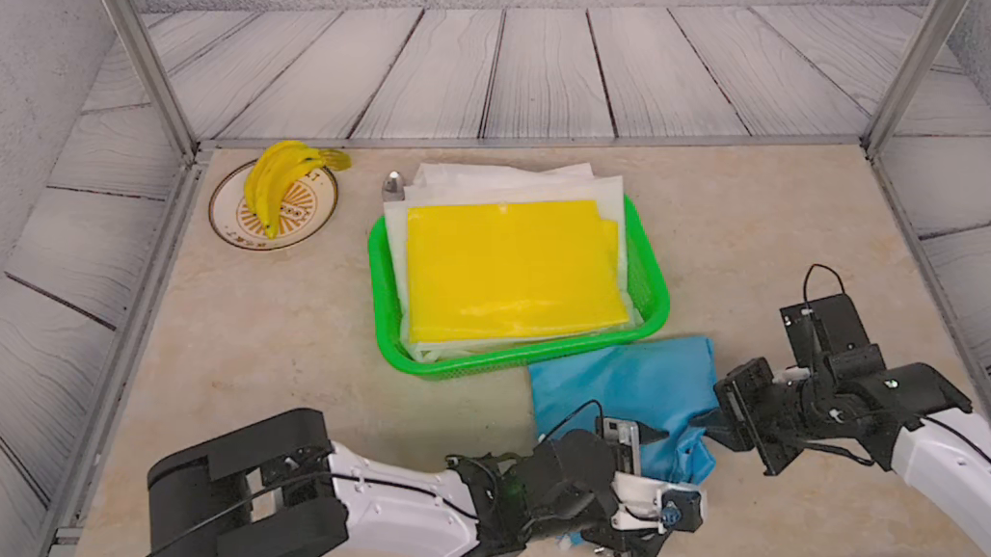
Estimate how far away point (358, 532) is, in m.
0.495
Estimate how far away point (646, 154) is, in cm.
122.7
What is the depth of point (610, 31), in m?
1.109
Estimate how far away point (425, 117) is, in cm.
123.9
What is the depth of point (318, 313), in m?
1.033
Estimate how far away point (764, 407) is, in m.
0.704
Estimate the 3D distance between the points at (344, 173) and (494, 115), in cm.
26.8
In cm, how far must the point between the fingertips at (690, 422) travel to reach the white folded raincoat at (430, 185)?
45.5
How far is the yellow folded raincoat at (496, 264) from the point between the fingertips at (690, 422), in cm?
31.0
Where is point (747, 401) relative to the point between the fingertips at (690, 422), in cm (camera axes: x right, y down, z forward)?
3.3, -4.8, -8.6
